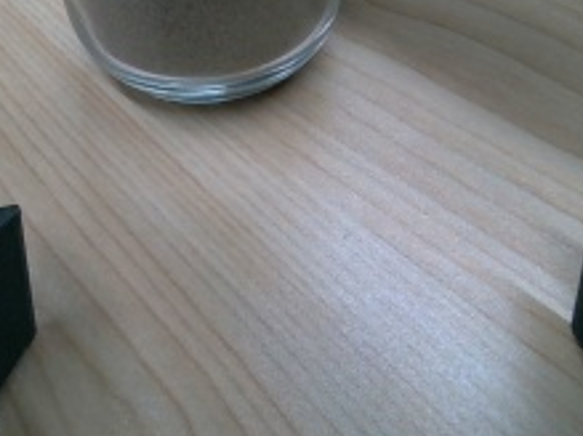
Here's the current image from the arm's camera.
Taking depth into account, pixel (437, 224) and pixel (216, 336) are 5.6 centimetres apart.
Along the camera's viewing axis, pixel (195, 144) is 14.2 centimetres out.
The estimated depth of pixel (480, 312) from the camera is 12.3 centimetres.
From the camera's viewpoint, the farther of pixel (483, 400) and pixel (437, 224) is pixel (437, 224).
Pixel (216, 336) sits 11.5 centimetres from the camera.
Depth comparison of pixel (469, 330) and pixel (568, 73): the farther is pixel (568, 73).
The Euclidean distance from pixel (195, 144) to pixel (469, 330) measures 7.5 centimetres.
A string stretched from pixel (480, 312) to pixel (483, 400) would measure 1.8 centimetres.
